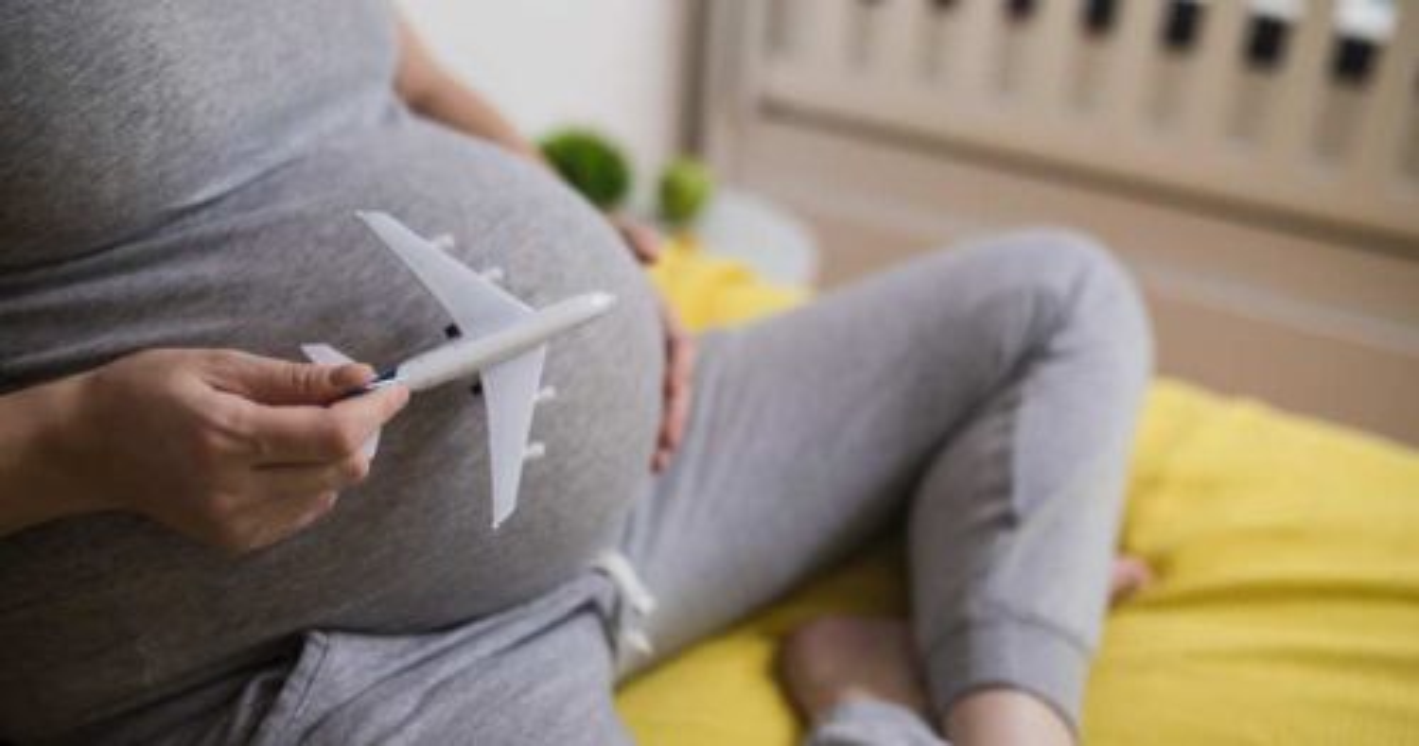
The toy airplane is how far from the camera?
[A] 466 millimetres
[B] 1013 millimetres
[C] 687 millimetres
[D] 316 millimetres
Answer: [B]
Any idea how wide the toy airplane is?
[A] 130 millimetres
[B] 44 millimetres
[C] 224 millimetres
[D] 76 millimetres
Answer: [A]
